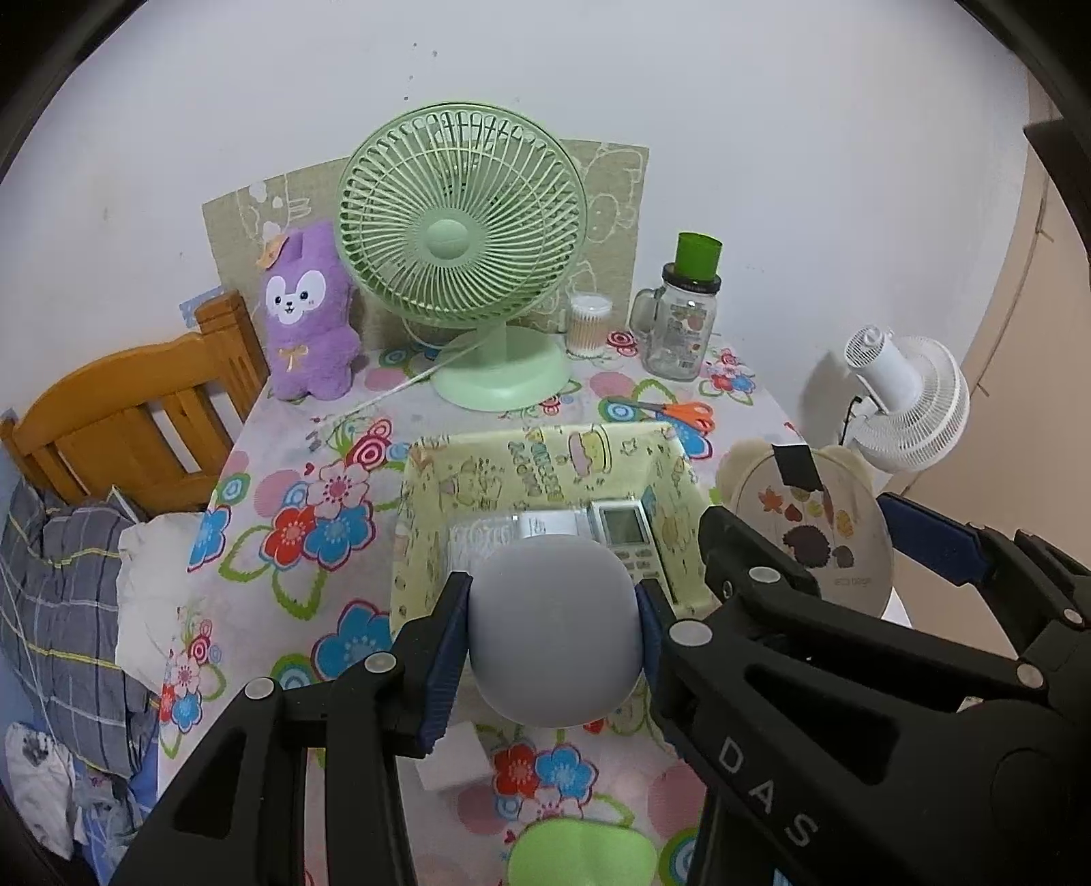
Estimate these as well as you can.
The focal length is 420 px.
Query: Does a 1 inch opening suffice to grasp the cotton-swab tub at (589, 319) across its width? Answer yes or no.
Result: No
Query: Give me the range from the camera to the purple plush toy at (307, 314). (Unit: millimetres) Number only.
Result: 403
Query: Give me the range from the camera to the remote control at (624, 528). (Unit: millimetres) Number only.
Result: 328
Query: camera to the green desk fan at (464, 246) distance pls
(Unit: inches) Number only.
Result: 11.1
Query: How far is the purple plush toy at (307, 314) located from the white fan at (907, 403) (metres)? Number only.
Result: 0.941
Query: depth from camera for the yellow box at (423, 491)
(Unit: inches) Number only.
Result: 11.2
